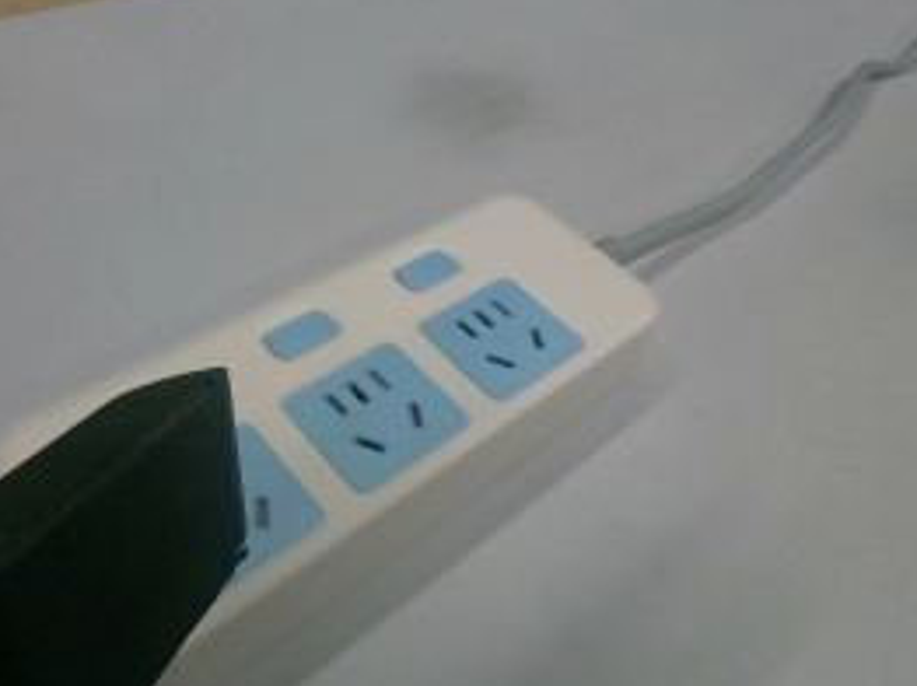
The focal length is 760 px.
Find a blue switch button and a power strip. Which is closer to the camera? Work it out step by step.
Blue switch button: at (432, 267), depth ≈ 22.1 cm
Power strip: at (418, 369), depth ≈ 19.4 cm
Comparison: 19.4 < 22.1
Answer: power strip
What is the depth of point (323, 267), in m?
0.254
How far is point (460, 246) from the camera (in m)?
0.229
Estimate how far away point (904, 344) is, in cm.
26.8
